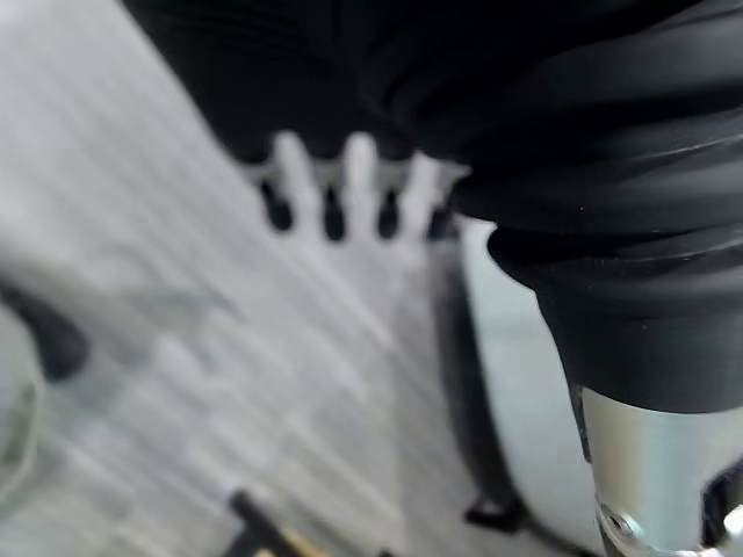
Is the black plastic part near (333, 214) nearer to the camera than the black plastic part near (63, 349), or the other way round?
the black plastic part near (333, 214)
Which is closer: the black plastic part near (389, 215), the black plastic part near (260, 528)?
the black plastic part near (389, 215)
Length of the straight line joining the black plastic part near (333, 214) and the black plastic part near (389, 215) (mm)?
30 millimetres
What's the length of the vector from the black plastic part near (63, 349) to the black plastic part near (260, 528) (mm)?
319 millimetres
